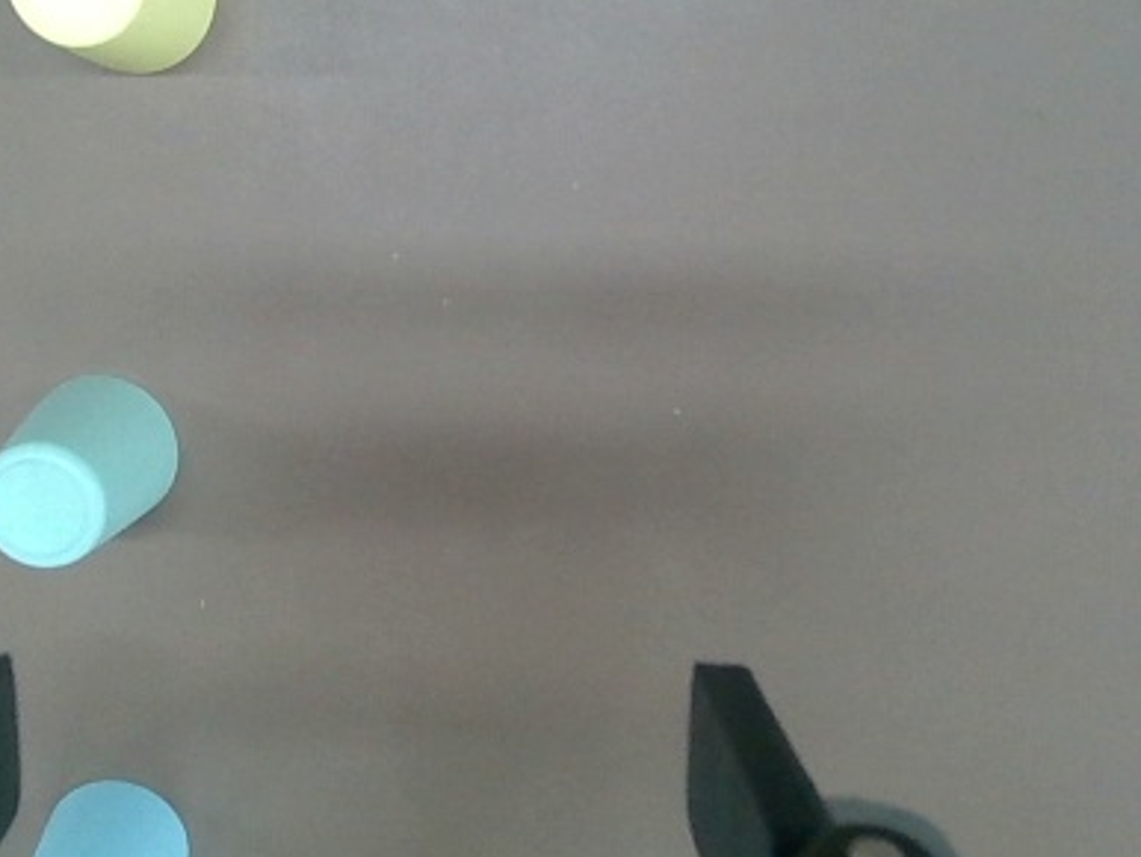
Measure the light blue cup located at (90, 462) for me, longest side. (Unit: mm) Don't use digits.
Ninety-eight millimetres
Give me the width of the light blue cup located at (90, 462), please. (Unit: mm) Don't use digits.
Sixty-five millimetres
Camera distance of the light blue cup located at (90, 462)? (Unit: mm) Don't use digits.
Four hundred eighty-seven millimetres
